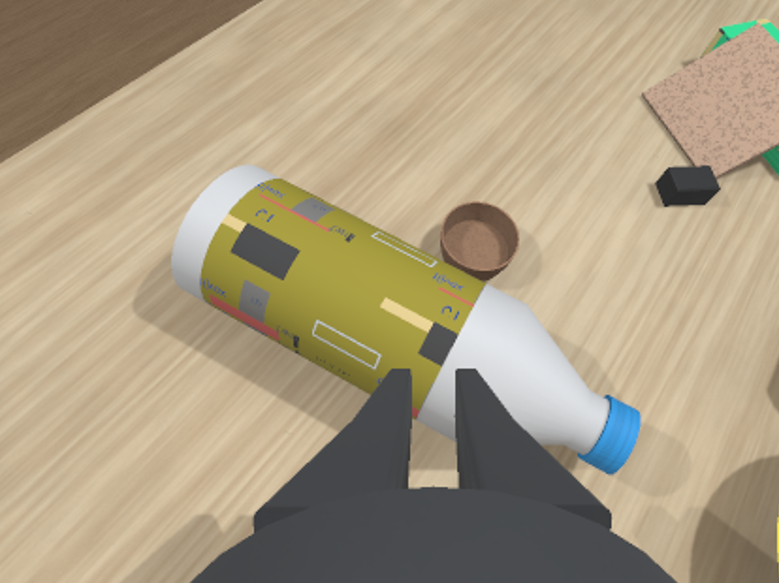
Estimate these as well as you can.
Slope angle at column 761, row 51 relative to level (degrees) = 33°
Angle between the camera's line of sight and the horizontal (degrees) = 66°
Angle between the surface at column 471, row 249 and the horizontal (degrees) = 0°
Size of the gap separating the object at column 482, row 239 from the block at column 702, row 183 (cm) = 10.9 cm
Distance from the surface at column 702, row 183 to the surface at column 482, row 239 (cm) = 14.3 cm
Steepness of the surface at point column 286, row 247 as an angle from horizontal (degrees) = 10°
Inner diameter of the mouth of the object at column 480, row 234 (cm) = 4.1 cm
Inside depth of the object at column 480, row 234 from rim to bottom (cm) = 1.5 cm
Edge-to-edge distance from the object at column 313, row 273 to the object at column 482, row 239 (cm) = 1.6 cm
